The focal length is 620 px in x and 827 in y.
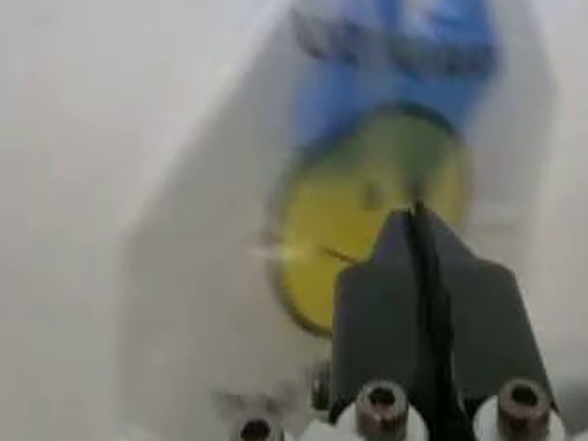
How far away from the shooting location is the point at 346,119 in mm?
346

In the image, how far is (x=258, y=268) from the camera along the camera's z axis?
353 millimetres

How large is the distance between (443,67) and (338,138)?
0.246 ft

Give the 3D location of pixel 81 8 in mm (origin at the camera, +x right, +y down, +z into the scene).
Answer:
(-96, -72, 297)

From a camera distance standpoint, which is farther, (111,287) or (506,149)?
(506,149)

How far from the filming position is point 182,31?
0.318 metres

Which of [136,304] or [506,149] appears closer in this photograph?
[136,304]

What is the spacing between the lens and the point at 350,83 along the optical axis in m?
0.343

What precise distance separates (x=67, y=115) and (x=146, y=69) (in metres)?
0.040

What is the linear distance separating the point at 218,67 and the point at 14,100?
3.74 inches

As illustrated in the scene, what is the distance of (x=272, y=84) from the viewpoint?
0.337 m

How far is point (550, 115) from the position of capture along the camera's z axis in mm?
441

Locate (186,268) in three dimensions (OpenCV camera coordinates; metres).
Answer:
(-0.057, 0.019, 0.343)

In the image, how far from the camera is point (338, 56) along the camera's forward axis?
0.340m

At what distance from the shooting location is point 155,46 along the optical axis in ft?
1.032

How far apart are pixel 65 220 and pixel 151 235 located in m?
0.042

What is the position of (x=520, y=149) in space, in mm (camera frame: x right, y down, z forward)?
(163, -38, 435)

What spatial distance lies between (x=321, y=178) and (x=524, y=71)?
16.9 centimetres

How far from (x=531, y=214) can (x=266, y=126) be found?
9.05 inches

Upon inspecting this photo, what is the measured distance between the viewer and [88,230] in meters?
0.322

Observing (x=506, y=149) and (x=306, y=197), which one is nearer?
(x=306, y=197)
